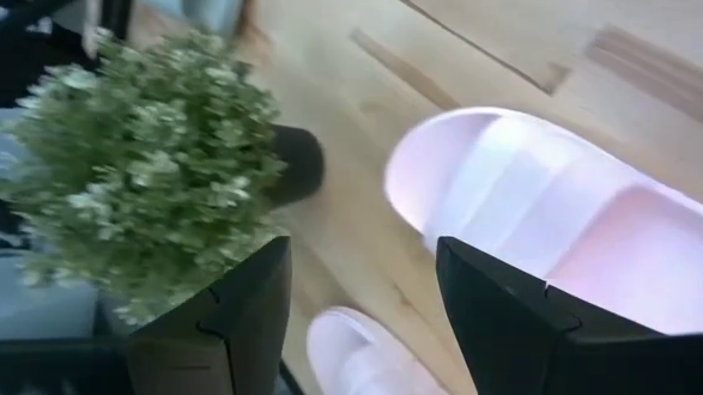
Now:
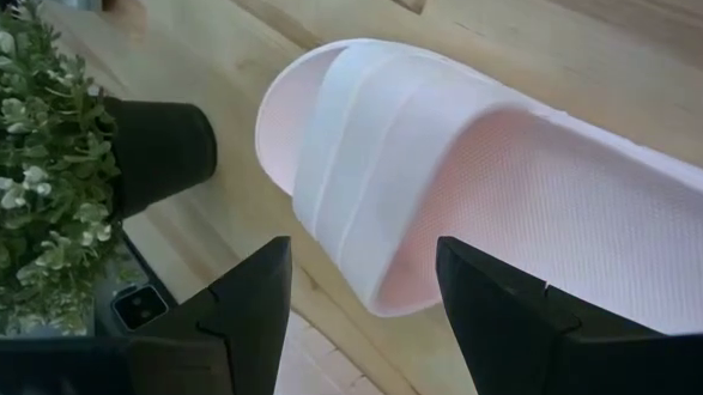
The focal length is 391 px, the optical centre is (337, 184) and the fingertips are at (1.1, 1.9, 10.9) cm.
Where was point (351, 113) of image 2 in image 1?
[503, 173]
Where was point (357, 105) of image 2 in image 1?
[509, 168]
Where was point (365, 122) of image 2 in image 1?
[517, 183]
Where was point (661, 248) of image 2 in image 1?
out of view
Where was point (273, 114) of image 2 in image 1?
[407, 158]
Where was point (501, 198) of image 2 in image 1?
[624, 257]
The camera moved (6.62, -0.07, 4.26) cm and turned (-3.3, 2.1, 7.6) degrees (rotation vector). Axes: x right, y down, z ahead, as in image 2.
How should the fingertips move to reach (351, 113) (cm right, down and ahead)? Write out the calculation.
In image 1: (503, 173)
Lens distortion: small
Without the rotation = (503, 173) rotated by (3.3, -2.1, -7.6) degrees = (483, 130)
Disparity in x = 483 - 351 = 132 px
Pixels from centre = 483 - 337 = 146 px
Depth = (focal length * move right - pixels from centre * move ahead) / disparity = (391 * 6.62 - 146 * 4.26) / 132 = (2588.42 - 621.96) / 132 = 1966.46 / 132 = 14.9 cm
Right of the camera = (x - centre x) * depth / focal length = (351 - 337) * 14.9 / 391 = 0.5 cm
Down from the camera = (y - centre y) * depth / focal length = (113 - 184) * 14.9 / 391 = -2.7 cm
Offset = (right, down, depth) - fingertips = (0.5, -2.7, 14.9) - (1.1, 1.9, 10.9) = (-0.6, -4.6, 4.0) cm
Between the fingers? no
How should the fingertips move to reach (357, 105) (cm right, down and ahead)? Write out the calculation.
In image 1: (509, 168)
Lens distortion: small
Without the rotation = (509, 168) rotated by (3.3, -2.1, -7.6) degrees = (488, 124)
Disparity in x = 488 - 357 = 131 px
Pixels from centre = 488 - 337 = 151 px
Depth = (focal length * move right - pixels from centre * move ahead) / disparity = (391 * 6.62 - 151 * 4.26) / 131 = (2588.42 - 643.26) / 131 = 1945.16 / 131 = 14.8 cm
Right of the camera = (x - centre x) * depth / focal length = (357 - 337) * 14.8 / 391 = 0.8 cm
Down from the camera = (y - centre y) * depth / focal length = (105 - 184) * 14.8 / 391 = -3.0 cm
Offset = (right, down, depth) - fingertips = (0.8, -3.0, 14.8) - (1.1, 1.9, 10.9) = (-0.3, -4.9, 3.9) cm
Between the fingers? no
